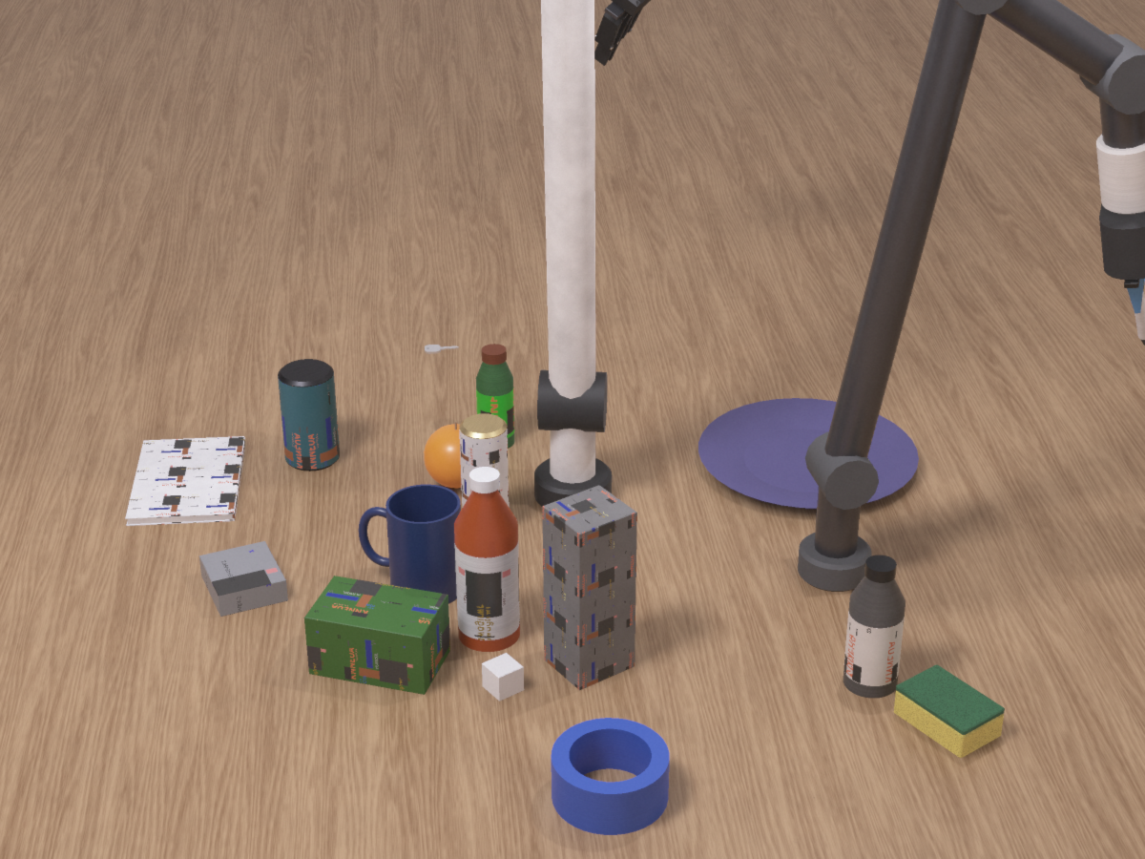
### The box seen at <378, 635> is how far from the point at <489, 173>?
I'd say 138 centimeters.

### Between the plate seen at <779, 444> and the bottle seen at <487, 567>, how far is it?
approx 55 centimeters

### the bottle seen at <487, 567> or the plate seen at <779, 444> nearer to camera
The bottle.

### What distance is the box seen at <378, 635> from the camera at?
The camera is 187 centimeters from the box seen at <378, 635>.

